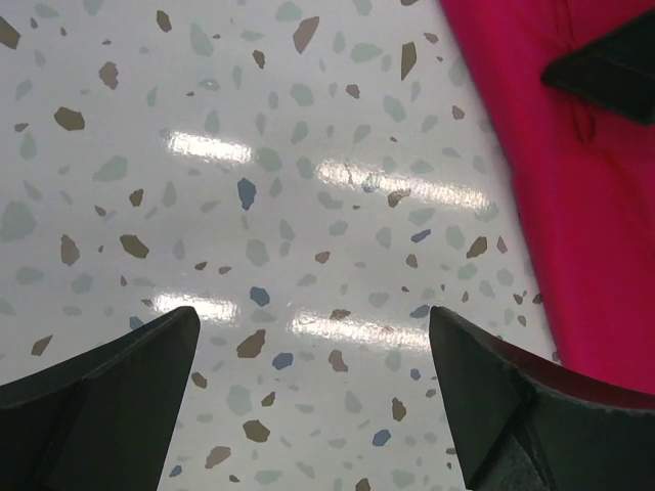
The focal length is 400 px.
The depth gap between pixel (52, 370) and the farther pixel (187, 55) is 18cm.
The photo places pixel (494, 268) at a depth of 31cm.
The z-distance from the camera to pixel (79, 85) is 26cm.
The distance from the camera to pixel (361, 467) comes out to 31cm.
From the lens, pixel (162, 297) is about 28cm away.
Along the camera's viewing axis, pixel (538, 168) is 29cm out.
